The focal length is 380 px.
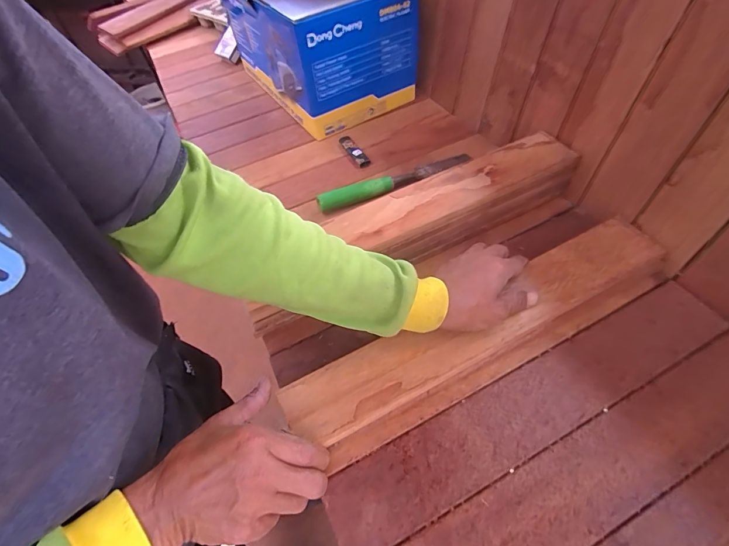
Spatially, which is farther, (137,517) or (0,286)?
(137,517)

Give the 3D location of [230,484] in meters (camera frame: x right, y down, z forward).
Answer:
(-0.095, 0.151, 0.270)

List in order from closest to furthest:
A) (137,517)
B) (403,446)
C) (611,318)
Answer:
(137,517), (403,446), (611,318)

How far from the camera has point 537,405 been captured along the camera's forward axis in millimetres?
345

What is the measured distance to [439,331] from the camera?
37.4 centimetres

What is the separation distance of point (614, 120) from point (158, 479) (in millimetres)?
551

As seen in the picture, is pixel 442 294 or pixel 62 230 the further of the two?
pixel 442 294

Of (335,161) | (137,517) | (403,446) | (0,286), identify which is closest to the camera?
(0,286)

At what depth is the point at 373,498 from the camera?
310 mm

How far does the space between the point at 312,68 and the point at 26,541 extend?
1.855 ft

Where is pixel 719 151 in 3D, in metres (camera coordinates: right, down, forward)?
(0.320, -0.110, 0.342)

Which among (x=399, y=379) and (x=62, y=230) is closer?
(x=62, y=230)

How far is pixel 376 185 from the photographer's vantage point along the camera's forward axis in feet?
1.692

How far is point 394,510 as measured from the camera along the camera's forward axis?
304 millimetres

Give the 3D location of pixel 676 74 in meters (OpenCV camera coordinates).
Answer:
(0.289, -0.184, 0.352)

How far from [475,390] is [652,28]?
0.378 meters

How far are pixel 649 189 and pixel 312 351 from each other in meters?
0.400

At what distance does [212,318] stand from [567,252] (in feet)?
3.541

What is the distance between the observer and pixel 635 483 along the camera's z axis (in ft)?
0.987

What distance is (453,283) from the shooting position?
1.156 ft

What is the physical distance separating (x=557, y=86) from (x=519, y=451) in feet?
1.365

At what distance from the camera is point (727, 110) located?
0.327 m

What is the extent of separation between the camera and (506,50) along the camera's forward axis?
509 millimetres
